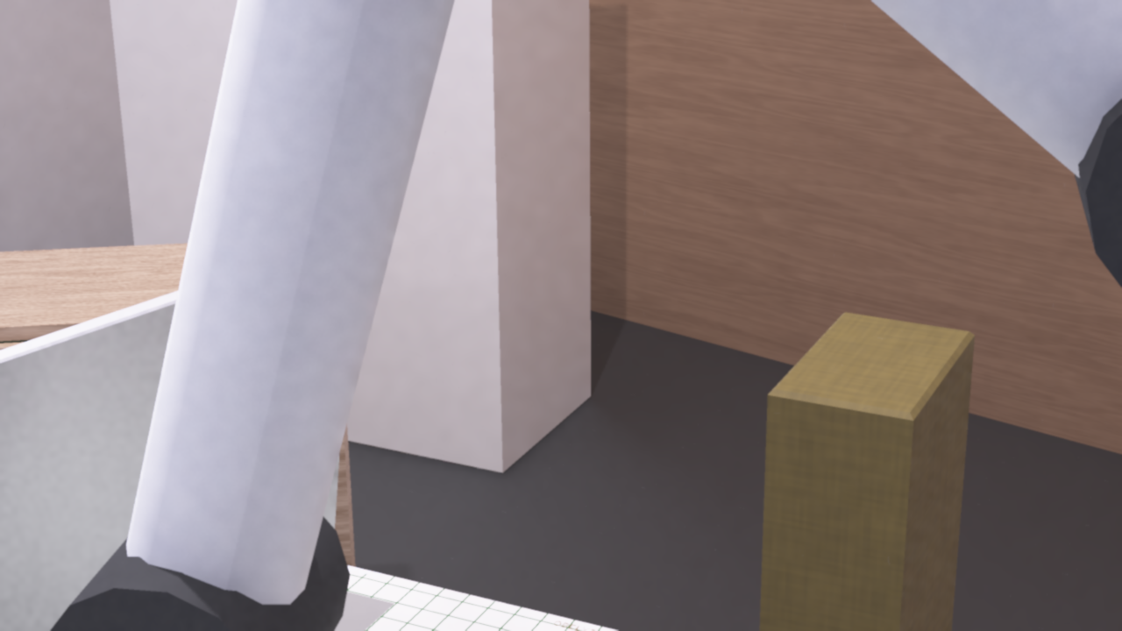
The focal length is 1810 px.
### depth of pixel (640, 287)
343 cm.

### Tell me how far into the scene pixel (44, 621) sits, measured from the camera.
78 cm.

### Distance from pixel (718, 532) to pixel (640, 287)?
85 cm.

